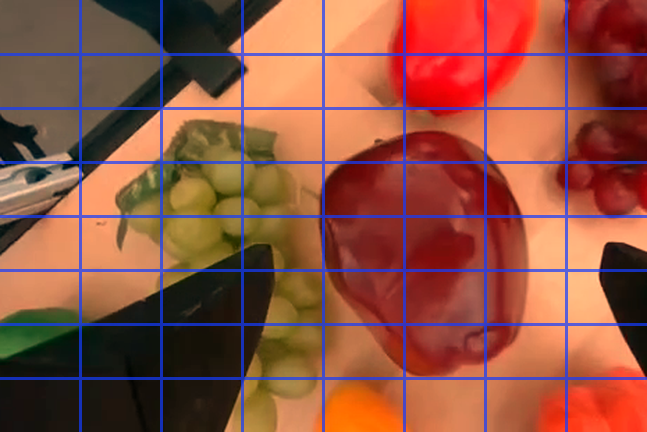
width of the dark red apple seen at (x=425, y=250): 2.9 inches.
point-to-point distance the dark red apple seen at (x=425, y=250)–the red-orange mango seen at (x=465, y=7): 4.0 inches.
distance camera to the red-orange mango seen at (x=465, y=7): 7.2 inches.
